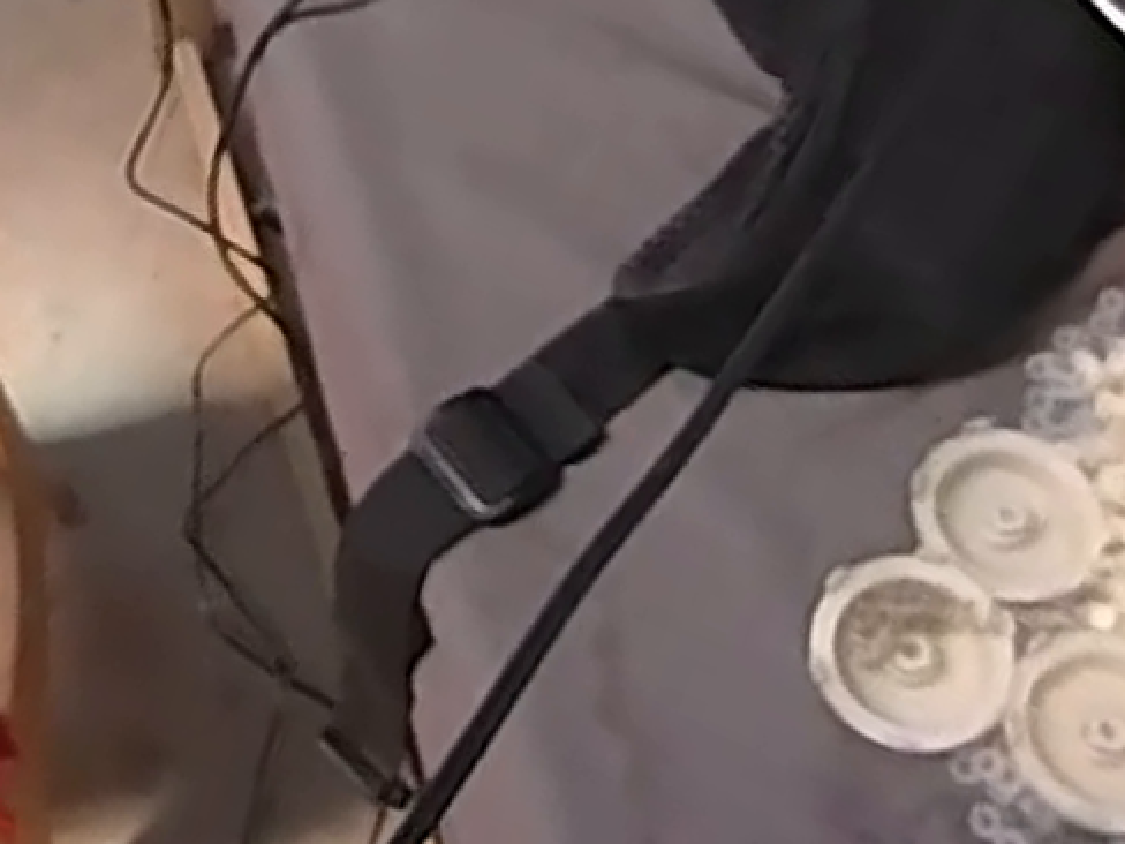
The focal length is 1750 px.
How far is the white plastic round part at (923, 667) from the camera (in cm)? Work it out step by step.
Endpoints: (806, 655), (1016, 655)
True size ≈ 5.9 cm
Size in pixels = 1016 − 806 = 210 px
Distance = focal length × true size ÷ size in pixels = 1750 × 5.9 ÷ 210 = 49.2 cm
